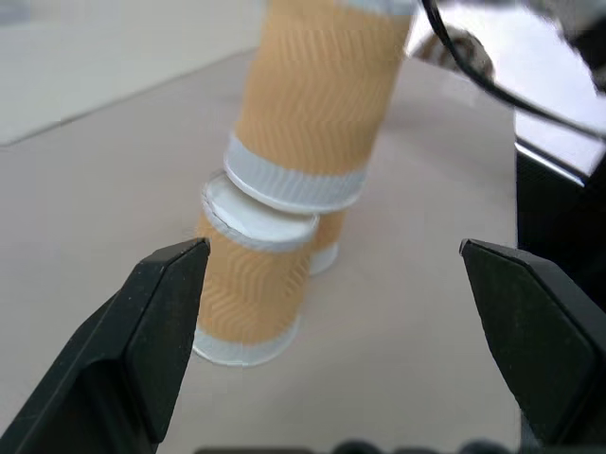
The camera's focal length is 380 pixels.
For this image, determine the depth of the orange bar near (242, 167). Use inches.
I don't see an orange bar.
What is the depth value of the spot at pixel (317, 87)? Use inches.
5.6 in.
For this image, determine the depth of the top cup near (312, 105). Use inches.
5.7 in.
